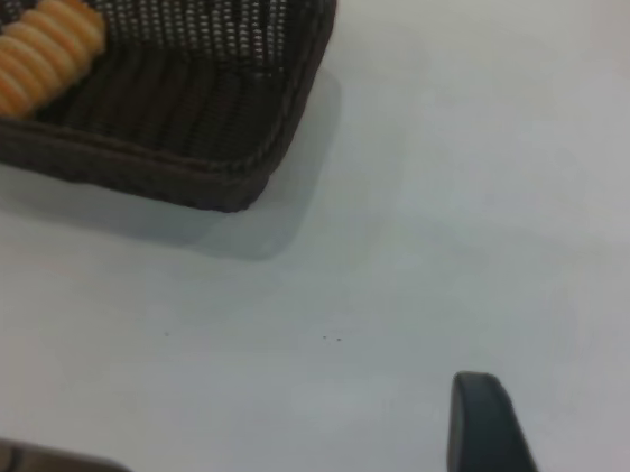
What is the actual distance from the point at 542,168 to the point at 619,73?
129 millimetres

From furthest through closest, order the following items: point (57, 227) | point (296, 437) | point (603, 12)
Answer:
point (603, 12) > point (57, 227) > point (296, 437)

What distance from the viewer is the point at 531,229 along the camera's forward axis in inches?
19.92

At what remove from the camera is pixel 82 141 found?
0.433 metres

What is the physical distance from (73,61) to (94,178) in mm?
107

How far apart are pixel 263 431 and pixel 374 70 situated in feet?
1.070

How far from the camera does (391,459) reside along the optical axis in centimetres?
42.0

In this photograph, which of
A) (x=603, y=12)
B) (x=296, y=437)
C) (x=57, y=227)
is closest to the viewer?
(x=296, y=437)

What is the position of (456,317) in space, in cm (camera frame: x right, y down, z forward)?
(9.8, 5.7, 46.9)

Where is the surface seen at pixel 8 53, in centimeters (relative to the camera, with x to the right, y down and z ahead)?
(-22.5, -13.4, 51.0)

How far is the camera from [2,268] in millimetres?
498

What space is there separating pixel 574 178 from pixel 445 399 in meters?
0.210

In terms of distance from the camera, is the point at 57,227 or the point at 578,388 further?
the point at 57,227

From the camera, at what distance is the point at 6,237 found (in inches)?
20.17

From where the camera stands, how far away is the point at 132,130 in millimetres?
551

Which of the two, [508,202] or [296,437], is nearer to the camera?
[296,437]

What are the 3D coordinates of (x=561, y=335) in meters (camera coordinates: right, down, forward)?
(0.166, 0.067, 0.461)

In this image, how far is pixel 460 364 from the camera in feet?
1.480

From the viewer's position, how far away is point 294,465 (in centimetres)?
41.9

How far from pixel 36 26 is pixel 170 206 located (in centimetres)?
17.2

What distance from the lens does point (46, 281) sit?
19.37 inches

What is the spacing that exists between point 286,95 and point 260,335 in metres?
0.162

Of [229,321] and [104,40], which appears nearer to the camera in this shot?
[229,321]
